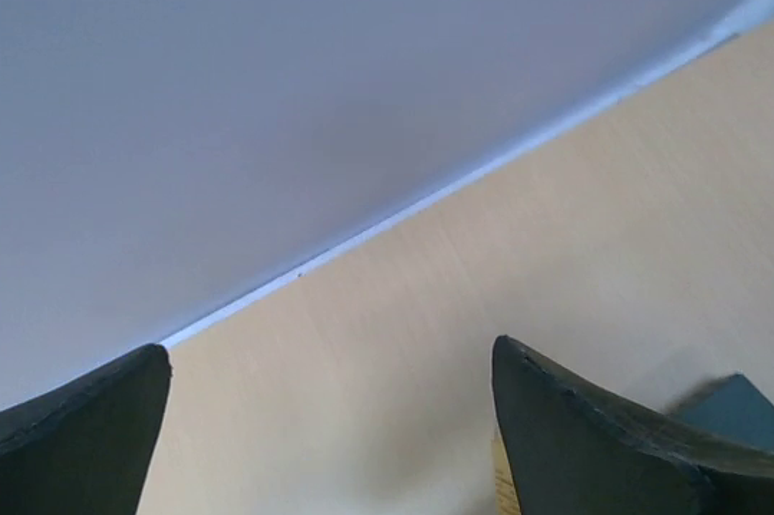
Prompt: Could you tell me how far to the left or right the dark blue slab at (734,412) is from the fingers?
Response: 127 mm right

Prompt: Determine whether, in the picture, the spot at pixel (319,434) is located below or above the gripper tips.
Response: below

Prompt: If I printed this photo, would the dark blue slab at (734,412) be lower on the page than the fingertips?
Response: yes

